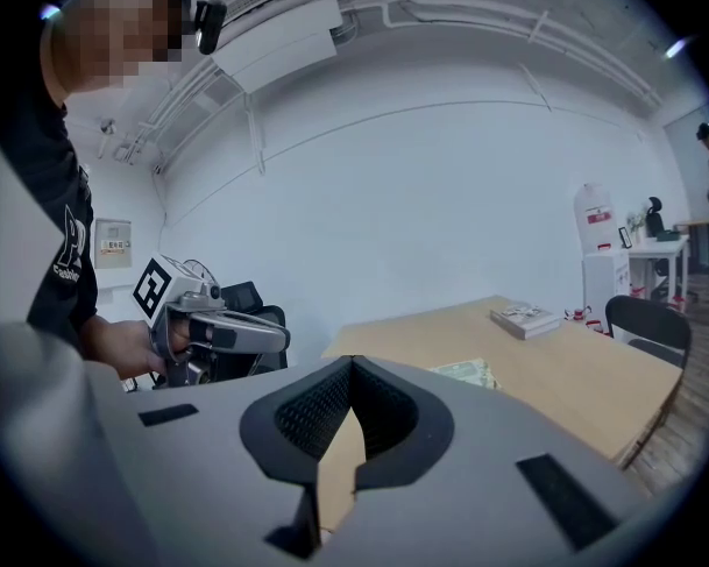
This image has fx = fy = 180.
Question: I want the one farther from the camera, the spot at pixel (415, 266) or the spot at pixel (222, 190).
Answer: The spot at pixel (222, 190).

Question: Do you think the spot at pixel (323, 132) or the spot at pixel (263, 339) is closer to the camera?
Answer: The spot at pixel (263, 339).

Question: Distance of the spot at pixel (293, 141) from the lens? In mm, please. No need to be exact.
Answer: 1118 millimeters.

Question: Please tell me the depth of the spot at pixel (427, 274) as seen from the camera. In mm, please. No need to be exact.
Answer: 1026 millimeters.

Question: Looking at this photo, what's the depth of the spot at pixel (353, 195)? In mm, please. No need to be exact.
Answer: 1070 millimeters.

Question: What is the direct line distance between the spot at pixel (415, 266) and the spot at pixel (323, 132)? In mm, please. No need to be exact.
Answer: 1208 millimeters.

